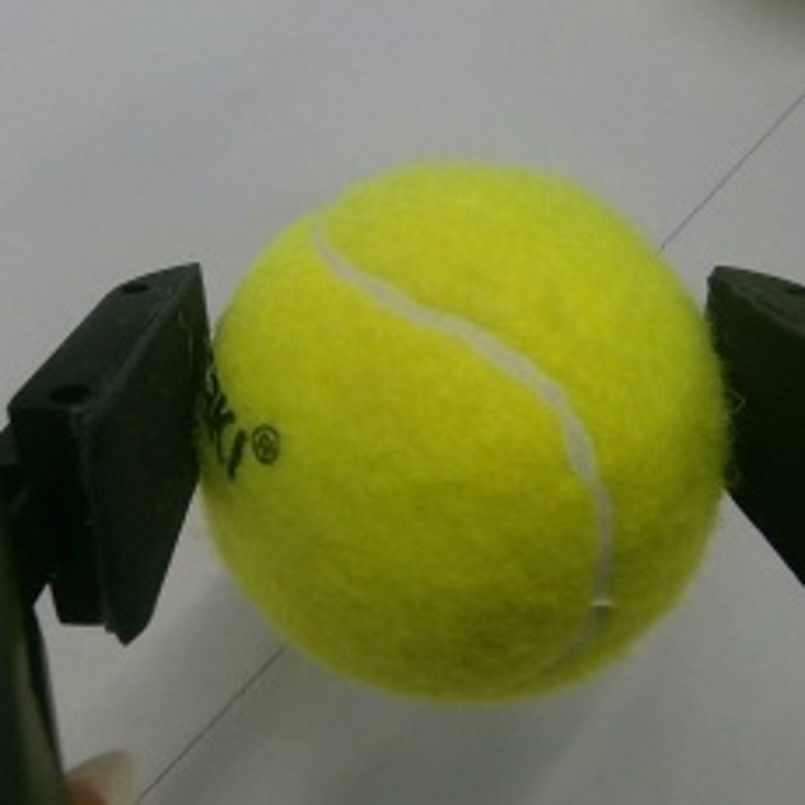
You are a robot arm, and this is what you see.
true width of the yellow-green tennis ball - 6.5cm
